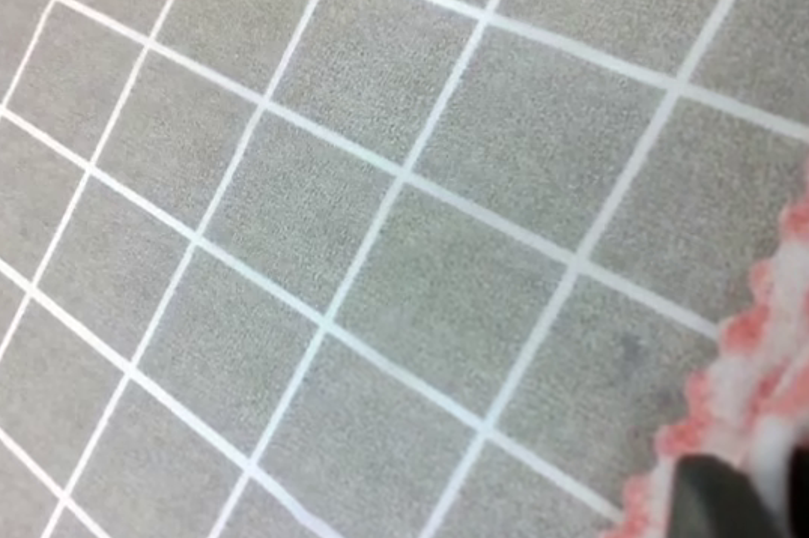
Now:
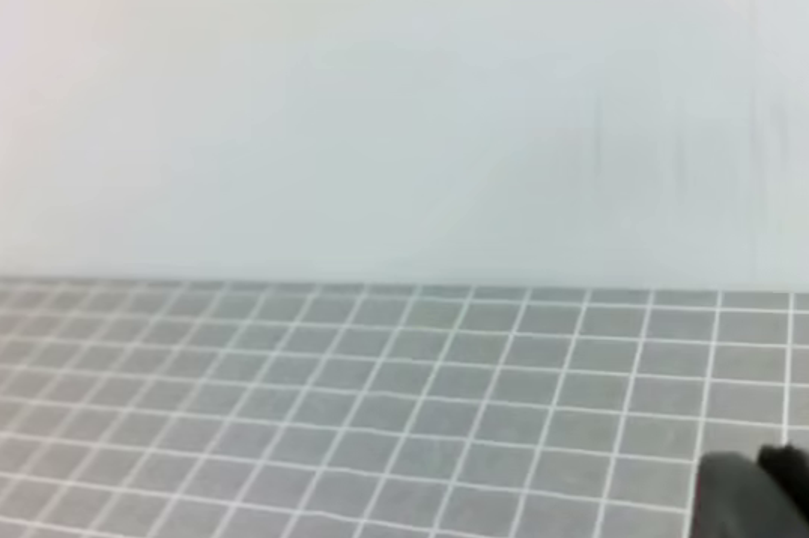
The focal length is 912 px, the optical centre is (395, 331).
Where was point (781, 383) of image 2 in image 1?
out of view
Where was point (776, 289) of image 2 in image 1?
out of view
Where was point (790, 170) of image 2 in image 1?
out of view
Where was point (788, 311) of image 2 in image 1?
out of view
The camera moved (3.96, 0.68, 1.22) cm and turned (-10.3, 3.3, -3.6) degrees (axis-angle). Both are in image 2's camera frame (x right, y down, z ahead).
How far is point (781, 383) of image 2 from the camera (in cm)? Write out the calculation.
Match in image 1: out of view, so can't triangulate
Depth by eye ≈ 37.2 cm
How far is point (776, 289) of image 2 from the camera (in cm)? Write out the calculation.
Match in image 1: out of view, so can't triangulate
Depth by eye ≈ 41.7 cm
